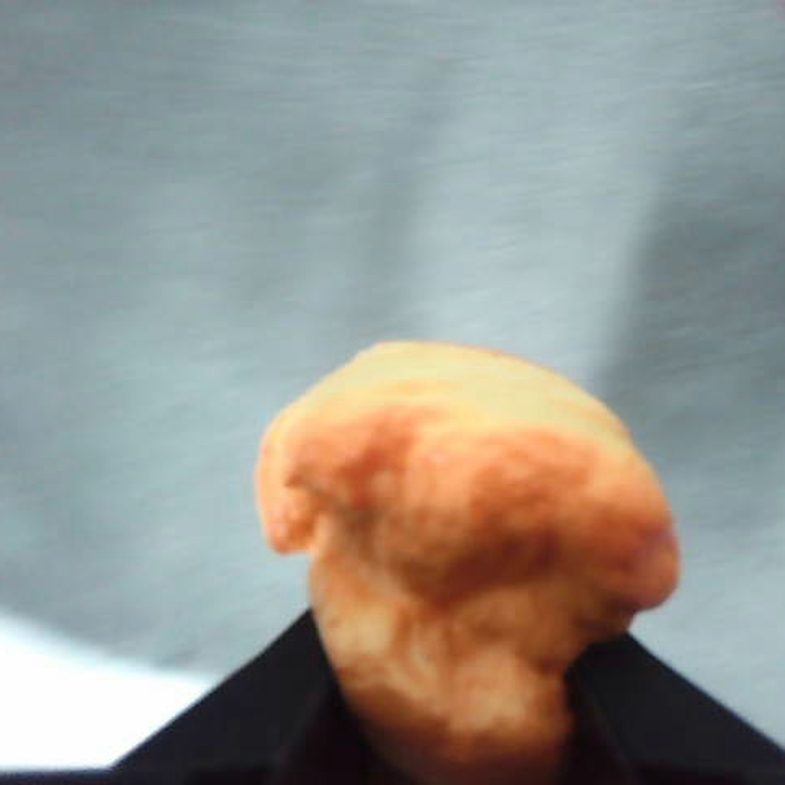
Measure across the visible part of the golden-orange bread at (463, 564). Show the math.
Physical size ≈ 4.1 cm
Opposite edges: (321, 636), (651, 471)
Size in pixels = √((651 - 321)² + (636 - 471)²) = 369 px
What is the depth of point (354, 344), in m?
0.242
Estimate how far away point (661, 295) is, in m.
0.219
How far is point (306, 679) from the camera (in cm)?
8.0
